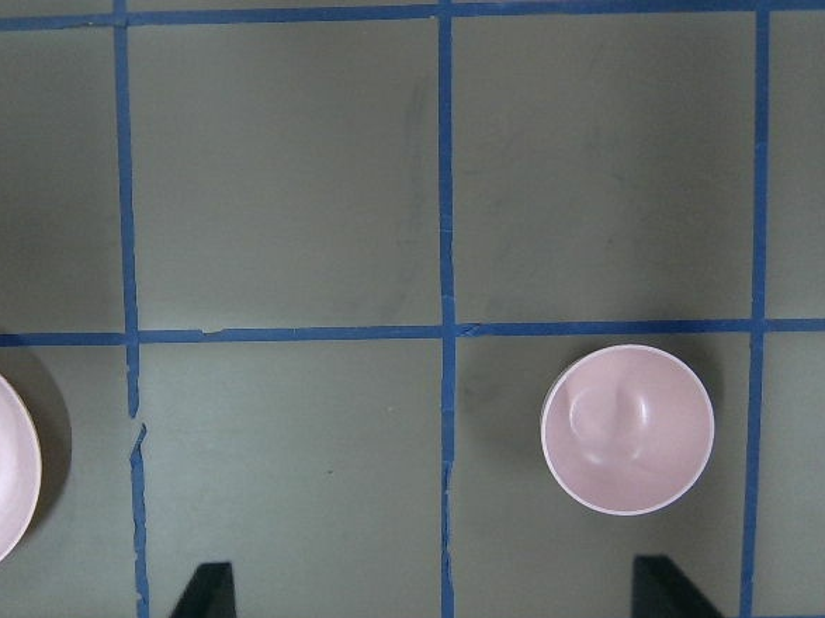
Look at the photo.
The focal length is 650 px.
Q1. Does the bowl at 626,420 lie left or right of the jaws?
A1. Right

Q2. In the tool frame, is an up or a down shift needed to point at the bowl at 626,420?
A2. Down

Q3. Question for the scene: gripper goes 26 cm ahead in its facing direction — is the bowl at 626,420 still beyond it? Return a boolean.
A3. True

